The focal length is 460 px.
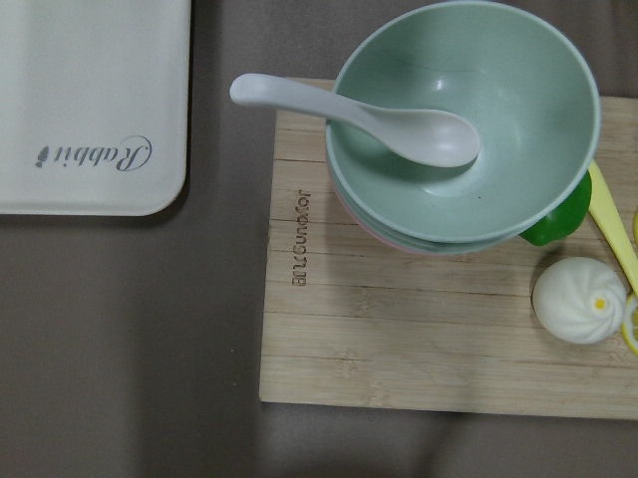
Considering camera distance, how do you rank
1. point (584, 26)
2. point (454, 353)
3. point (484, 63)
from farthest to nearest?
point (584, 26) → point (454, 353) → point (484, 63)

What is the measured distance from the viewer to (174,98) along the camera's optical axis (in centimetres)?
35.3

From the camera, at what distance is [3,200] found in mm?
346

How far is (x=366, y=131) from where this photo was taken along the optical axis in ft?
0.85

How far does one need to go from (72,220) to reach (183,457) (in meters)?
0.20

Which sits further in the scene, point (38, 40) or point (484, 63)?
point (38, 40)

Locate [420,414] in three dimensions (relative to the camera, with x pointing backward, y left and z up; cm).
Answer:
(-34.2, -7.4, -13.2)

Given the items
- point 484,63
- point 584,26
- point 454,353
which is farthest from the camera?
point 584,26

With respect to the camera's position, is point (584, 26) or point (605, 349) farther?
point (584, 26)

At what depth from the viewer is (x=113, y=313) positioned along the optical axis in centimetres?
34.4

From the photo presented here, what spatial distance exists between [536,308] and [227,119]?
0.27 meters

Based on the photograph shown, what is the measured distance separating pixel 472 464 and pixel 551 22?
1.133ft

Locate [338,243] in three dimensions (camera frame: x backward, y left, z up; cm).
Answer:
(-33.9, -1.3, -0.4)

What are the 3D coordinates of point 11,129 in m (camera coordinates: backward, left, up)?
(-0.350, 0.236, 0.082)

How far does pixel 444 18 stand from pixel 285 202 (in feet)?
0.52

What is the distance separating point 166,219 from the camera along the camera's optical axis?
34.8 cm

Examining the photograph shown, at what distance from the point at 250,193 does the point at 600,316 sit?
25.7 cm

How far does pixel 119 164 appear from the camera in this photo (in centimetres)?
35.0

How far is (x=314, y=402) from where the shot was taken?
0.33m

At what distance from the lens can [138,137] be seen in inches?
13.83

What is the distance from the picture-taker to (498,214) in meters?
0.26

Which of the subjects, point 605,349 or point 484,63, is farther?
point 605,349

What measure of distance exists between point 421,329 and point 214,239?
167mm
